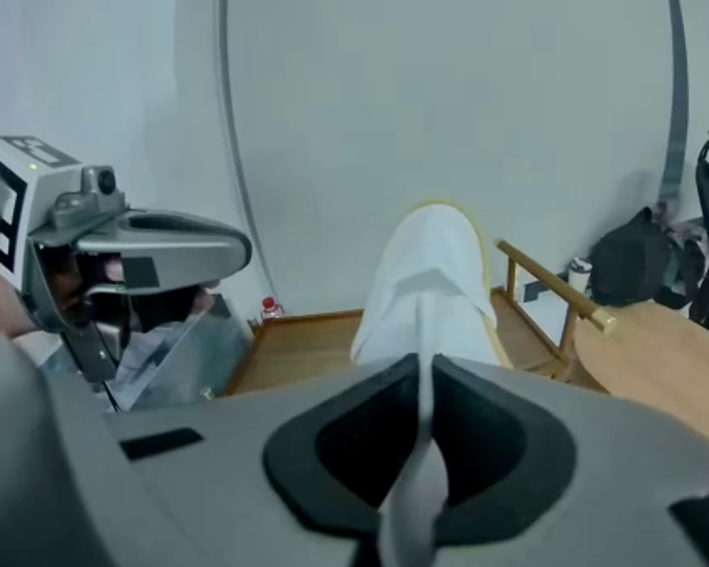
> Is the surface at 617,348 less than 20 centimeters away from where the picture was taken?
No.
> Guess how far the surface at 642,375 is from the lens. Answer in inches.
15.9 inches.
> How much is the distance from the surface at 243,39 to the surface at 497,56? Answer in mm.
718 millimeters.
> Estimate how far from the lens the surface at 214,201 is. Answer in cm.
60.4 centimeters.
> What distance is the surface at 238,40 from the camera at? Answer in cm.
49.1 centimeters.
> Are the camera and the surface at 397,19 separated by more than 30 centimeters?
Yes.
